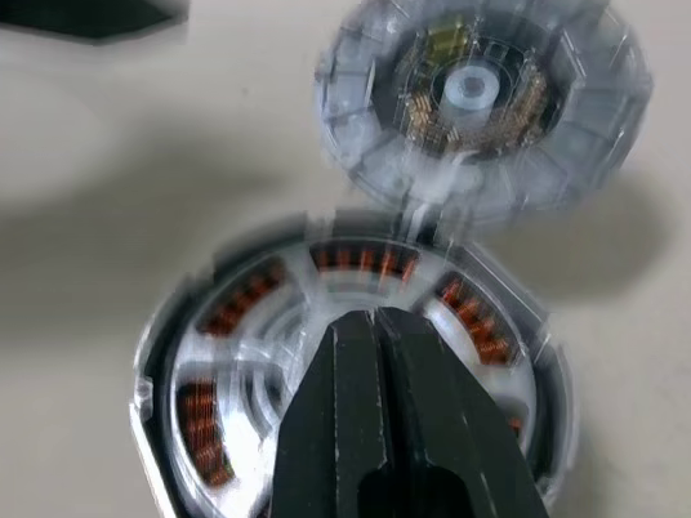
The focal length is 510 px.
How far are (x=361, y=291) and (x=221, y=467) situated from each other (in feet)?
0.160

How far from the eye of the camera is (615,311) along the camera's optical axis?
139 millimetres

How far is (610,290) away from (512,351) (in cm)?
4.8

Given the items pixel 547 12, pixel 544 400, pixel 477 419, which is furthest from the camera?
pixel 547 12

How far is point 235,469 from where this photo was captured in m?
0.098

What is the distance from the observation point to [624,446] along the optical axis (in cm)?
11.5

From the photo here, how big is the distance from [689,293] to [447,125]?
8.0cm

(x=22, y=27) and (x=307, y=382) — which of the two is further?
(x=22, y=27)

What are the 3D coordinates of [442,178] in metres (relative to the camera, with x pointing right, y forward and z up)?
(0.024, 0.129, 0.020)

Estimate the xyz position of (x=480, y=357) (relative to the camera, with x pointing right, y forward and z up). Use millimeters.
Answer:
(30, 113, -22)

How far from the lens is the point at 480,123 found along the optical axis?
5.28 inches

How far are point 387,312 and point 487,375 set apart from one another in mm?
27

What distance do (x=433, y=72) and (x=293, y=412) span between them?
10.5cm

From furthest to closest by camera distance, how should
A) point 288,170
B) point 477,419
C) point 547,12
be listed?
point 288,170
point 547,12
point 477,419

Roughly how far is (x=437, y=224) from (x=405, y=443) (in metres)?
0.072

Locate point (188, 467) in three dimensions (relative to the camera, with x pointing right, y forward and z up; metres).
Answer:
(-0.031, 0.099, -0.042)

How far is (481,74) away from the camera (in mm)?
138

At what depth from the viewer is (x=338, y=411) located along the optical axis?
66 mm

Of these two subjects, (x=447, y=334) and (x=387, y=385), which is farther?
(x=447, y=334)

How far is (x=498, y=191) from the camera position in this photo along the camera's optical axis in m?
0.126

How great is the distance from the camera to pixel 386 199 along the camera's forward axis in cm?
13.1

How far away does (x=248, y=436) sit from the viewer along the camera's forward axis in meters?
0.102

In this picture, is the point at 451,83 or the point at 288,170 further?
the point at 288,170
